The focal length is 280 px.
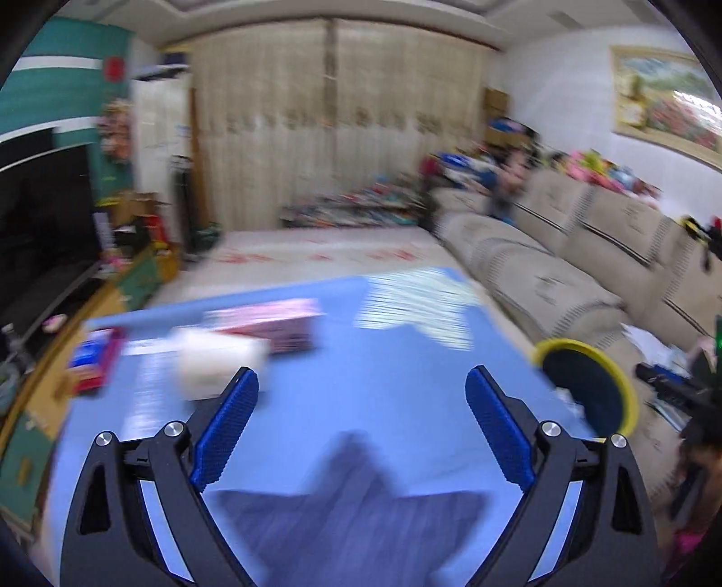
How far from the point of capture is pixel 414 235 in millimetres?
2264

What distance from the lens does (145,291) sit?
154.2 centimetres

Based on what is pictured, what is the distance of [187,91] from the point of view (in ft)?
5.071

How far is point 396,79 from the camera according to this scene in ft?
6.686

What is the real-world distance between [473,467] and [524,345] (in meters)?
1.091

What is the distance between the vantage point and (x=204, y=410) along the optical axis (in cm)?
7.7

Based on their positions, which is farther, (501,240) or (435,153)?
(435,153)

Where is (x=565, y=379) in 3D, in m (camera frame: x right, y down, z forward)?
(0.402, 0.157, 0.410)

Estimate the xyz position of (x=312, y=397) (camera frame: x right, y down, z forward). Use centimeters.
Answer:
(-4.5, 10.1, 26.7)

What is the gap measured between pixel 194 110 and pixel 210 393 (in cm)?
280.6

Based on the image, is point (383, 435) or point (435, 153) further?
point (435, 153)

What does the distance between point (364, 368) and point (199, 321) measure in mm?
237

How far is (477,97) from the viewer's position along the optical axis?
2.133 m

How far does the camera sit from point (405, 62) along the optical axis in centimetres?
192.7

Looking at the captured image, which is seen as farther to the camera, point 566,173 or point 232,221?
point 232,221

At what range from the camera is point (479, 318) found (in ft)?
1.249

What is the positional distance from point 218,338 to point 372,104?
2.724m
